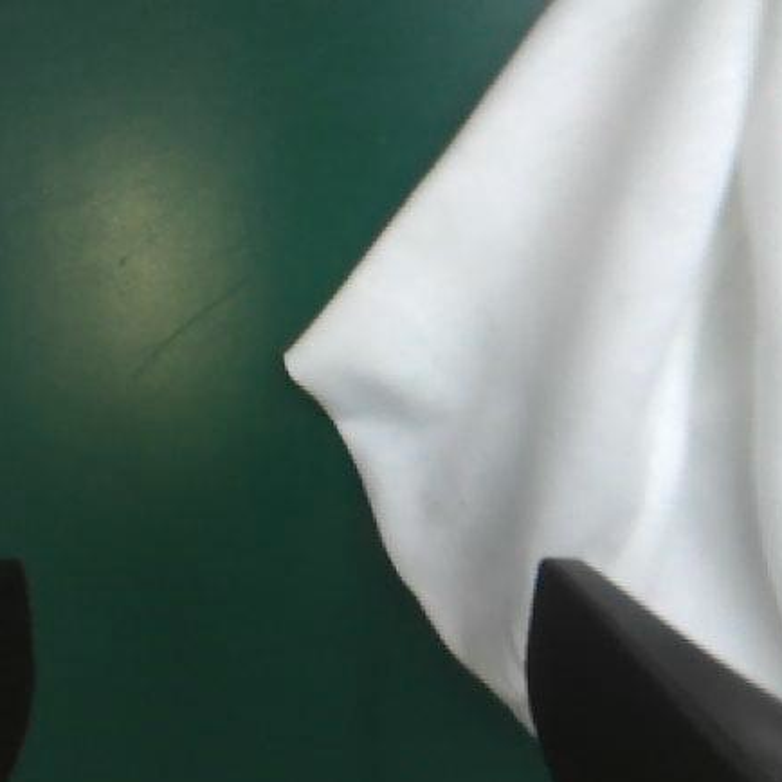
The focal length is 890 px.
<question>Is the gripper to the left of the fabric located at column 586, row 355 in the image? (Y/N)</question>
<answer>Y</answer>
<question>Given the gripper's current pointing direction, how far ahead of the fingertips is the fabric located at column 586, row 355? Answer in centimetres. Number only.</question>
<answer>4.8</answer>
